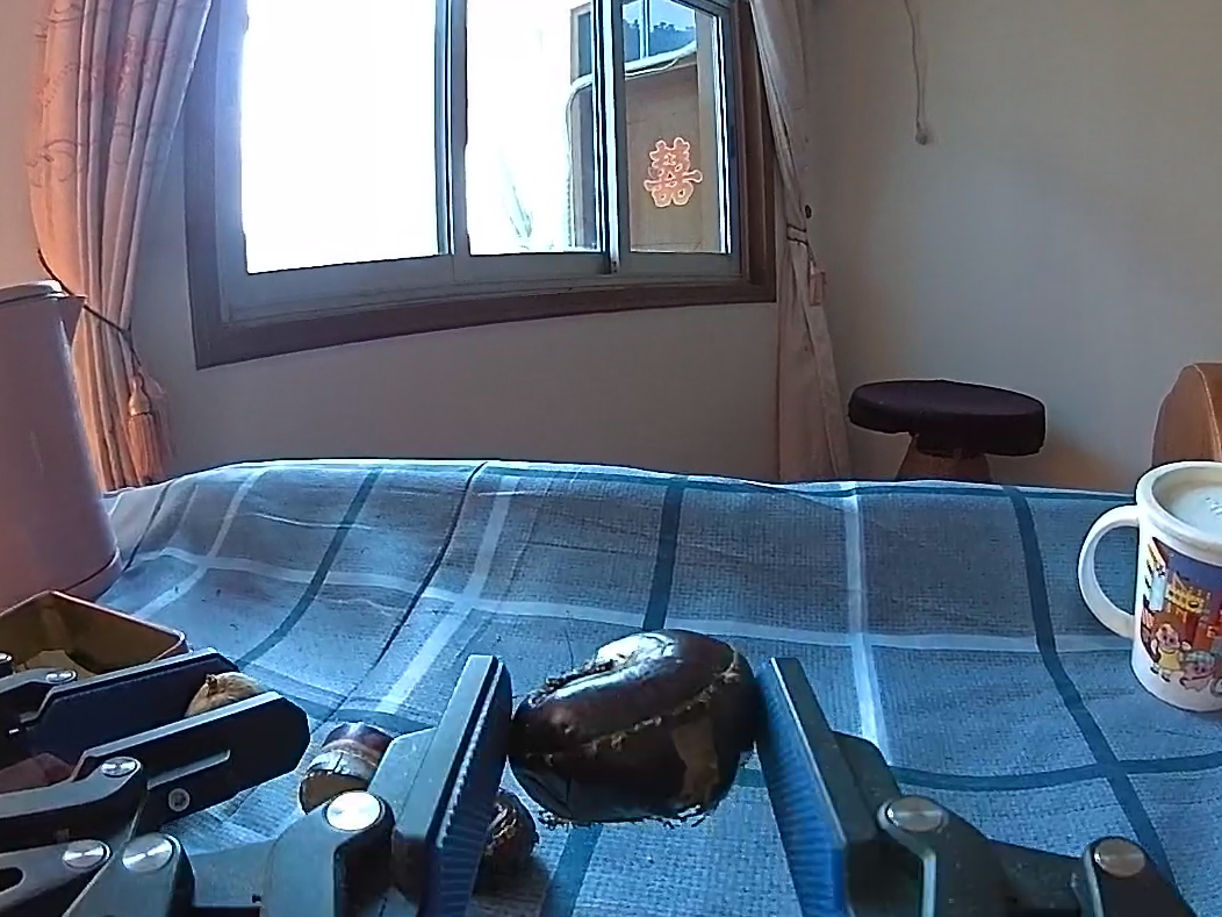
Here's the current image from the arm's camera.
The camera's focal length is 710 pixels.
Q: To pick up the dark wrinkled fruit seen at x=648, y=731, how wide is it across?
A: 3.9 cm
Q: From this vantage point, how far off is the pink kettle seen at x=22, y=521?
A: 35.7 cm
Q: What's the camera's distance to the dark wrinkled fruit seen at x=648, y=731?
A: 9.8 cm
